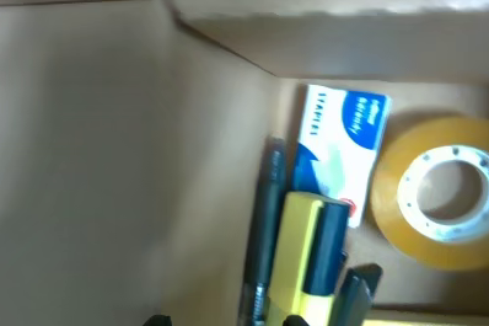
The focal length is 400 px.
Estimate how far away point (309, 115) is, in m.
0.149
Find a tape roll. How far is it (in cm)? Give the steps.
Location: (463, 242)
Endpoints: (459, 117), (459, 270)
Span in pixels = 270 - 117 = 153 px
Real span ~ 5.4 cm
Distance = focal length * real span / span in pixels = 400 * 5.4 / 153 = 14.1 cm
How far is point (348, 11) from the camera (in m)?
0.070
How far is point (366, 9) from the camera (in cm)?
6.9
